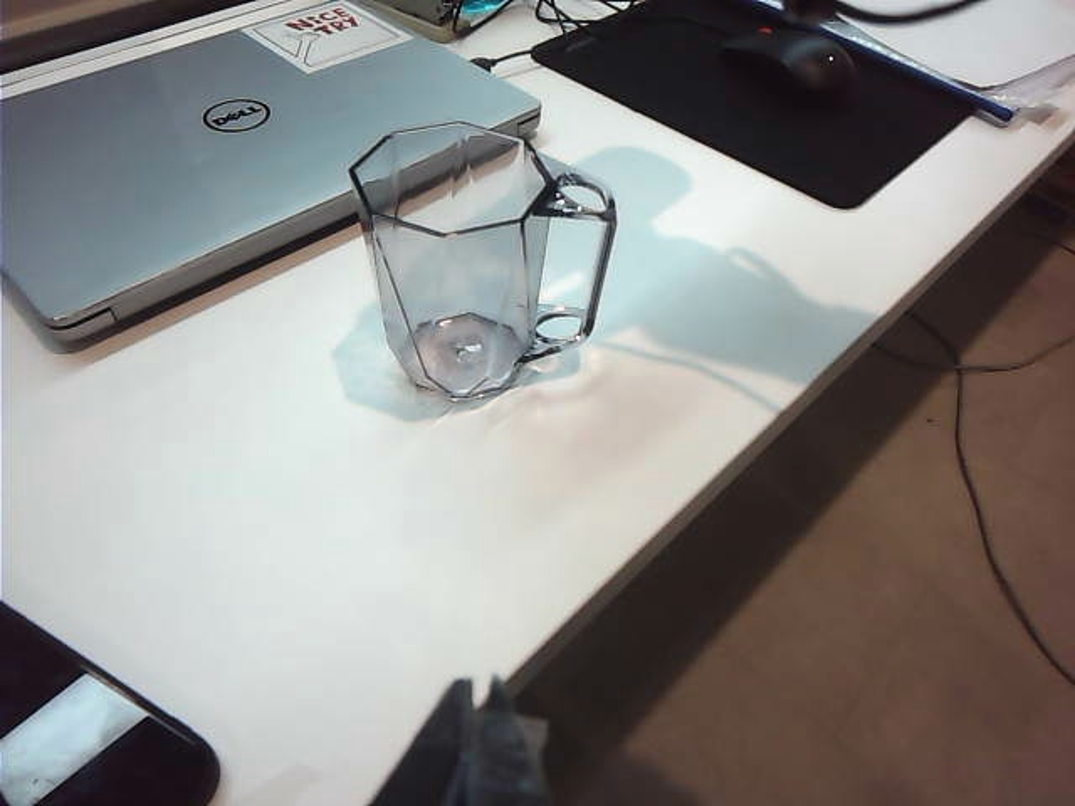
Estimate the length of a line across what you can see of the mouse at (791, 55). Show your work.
True size ≈ 9.3 cm
Edge pixels: (743, 35), (854, 82)
Size in the image = √((854 − 743)² + (82 − 35)²) = 121 px
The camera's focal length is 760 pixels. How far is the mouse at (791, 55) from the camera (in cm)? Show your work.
Depth = focal length × true size ÷ size in the image = 760 × 9.3 ÷ 121 = 58.4 cm
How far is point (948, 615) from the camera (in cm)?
116.7
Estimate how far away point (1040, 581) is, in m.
1.22
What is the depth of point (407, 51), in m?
0.55
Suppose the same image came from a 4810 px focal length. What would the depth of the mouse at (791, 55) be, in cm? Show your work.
Depth = focal length × true size ÷ size in the image = 4810 × 9.3 ÷ 121 = 369.7 cm
